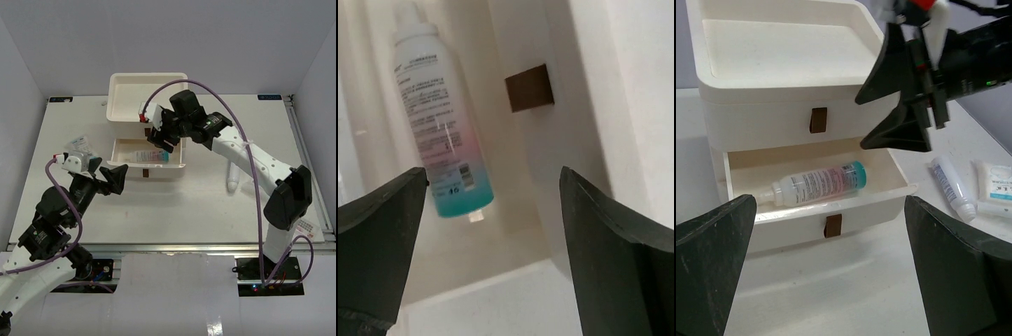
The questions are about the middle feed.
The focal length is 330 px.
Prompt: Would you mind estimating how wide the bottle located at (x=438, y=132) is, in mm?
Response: A grasp on the bottle located at (x=438, y=132) requires a jaw opening of about 47 mm.

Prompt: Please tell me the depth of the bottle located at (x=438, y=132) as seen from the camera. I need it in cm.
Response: The estimated depth of the bottle located at (x=438, y=132) from the camera is 23.8 cm.

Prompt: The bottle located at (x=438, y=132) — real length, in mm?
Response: The maximum extent of the bottle located at (x=438, y=132) is roughly 183 mm.

